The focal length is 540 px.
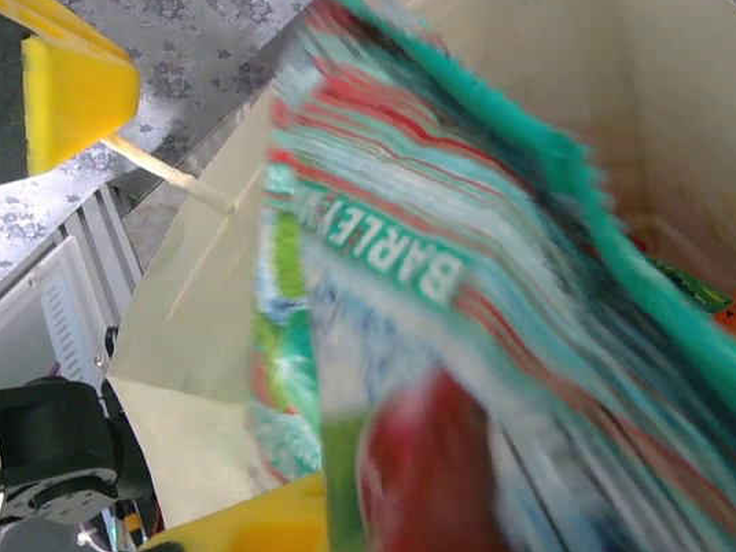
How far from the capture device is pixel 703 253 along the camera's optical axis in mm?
254

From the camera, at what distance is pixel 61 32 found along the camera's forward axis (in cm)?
14.2

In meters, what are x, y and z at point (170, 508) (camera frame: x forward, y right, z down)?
(0.146, -0.053, 0.063)

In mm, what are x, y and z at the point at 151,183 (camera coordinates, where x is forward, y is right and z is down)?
(616, -243, -105)

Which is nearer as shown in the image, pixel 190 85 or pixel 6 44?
pixel 6 44

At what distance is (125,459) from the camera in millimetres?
398

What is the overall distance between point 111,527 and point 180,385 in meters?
0.399

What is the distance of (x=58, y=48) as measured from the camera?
0.427ft

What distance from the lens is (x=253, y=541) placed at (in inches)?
2.75

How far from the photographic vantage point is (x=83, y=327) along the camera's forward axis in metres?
0.560

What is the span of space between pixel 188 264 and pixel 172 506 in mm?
68

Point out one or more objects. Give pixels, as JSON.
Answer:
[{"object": "teal packet", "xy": [503, 349]}]

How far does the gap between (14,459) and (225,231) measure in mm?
265

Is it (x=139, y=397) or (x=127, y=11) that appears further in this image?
(x=127, y=11)

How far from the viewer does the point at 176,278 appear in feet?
0.532

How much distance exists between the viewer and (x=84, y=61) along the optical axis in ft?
0.453

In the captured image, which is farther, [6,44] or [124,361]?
[124,361]

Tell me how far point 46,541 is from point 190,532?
561 millimetres
